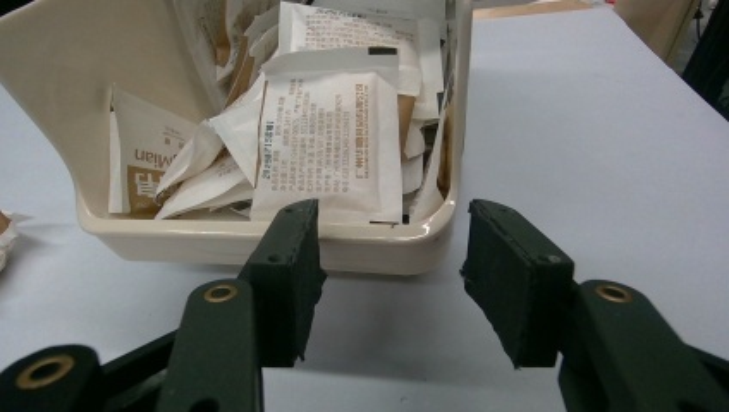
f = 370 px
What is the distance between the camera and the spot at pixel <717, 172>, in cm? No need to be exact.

about 18 centimeters

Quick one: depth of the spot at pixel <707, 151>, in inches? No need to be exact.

about 7 inches

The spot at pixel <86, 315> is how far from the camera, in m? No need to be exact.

about 0.17 meters

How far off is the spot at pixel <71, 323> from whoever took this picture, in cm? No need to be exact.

about 17 centimeters

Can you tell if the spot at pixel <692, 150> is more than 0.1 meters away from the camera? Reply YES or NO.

YES

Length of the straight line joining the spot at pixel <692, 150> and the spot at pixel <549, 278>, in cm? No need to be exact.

about 19 centimeters

